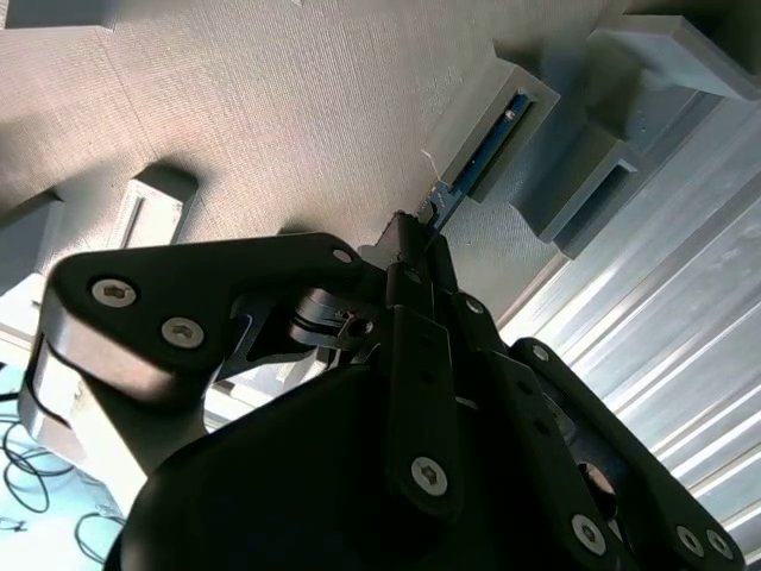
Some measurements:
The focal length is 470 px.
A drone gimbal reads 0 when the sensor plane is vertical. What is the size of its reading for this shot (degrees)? 58
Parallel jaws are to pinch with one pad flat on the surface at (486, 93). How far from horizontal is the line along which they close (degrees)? 1
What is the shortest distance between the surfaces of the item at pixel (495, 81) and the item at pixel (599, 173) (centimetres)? 2.1
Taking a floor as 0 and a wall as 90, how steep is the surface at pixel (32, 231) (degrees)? 86
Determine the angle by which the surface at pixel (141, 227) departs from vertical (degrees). 81
